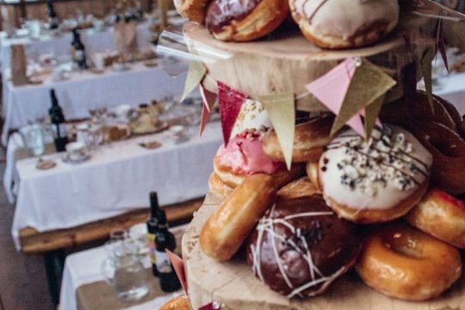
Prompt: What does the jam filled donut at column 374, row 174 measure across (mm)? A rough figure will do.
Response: 93 millimeters.

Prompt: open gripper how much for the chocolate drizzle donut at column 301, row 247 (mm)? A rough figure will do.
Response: 92 millimeters.

